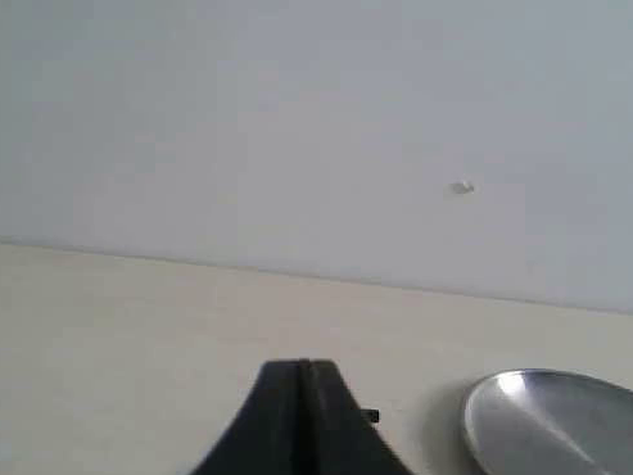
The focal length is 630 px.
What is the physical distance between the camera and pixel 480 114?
627 millimetres

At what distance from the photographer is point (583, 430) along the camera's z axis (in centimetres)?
49.8

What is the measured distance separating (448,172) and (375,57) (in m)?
0.14

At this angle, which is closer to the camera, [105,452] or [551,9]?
[105,452]

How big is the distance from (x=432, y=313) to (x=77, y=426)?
36.6 cm

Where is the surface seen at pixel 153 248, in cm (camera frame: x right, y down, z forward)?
(-18.3, 1.2, 70.2)

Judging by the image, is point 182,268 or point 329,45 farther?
point 182,268

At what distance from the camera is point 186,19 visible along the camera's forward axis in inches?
23.51

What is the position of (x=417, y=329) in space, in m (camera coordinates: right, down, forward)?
(0.100, 0.090, 0.626)

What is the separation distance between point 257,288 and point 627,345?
377 mm

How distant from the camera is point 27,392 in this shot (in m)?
0.47

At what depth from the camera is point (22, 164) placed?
66.5 cm

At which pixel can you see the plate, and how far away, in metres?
(587, 465), 0.466 metres

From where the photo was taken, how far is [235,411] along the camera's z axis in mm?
476

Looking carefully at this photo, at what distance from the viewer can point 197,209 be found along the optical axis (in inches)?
26.80

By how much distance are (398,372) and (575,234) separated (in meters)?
0.27

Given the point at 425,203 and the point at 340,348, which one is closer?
the point at 340,348

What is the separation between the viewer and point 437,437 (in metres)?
0.48
